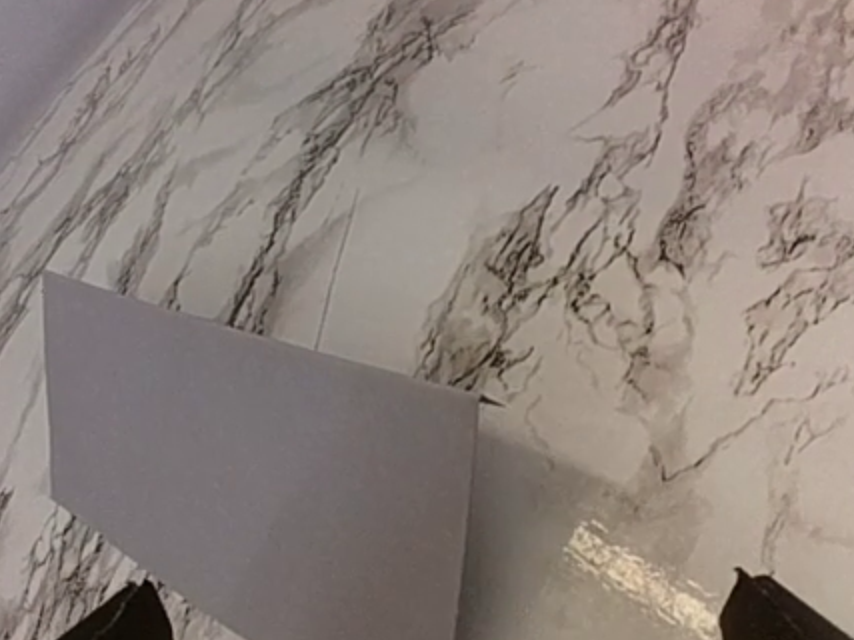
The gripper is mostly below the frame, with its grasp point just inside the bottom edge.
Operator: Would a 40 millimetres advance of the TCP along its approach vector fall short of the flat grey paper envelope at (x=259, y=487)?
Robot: yes
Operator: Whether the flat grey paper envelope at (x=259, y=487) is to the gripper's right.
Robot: no
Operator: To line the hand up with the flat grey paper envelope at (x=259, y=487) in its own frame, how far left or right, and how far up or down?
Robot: 54 millimetres to the left, 45 millimetres down
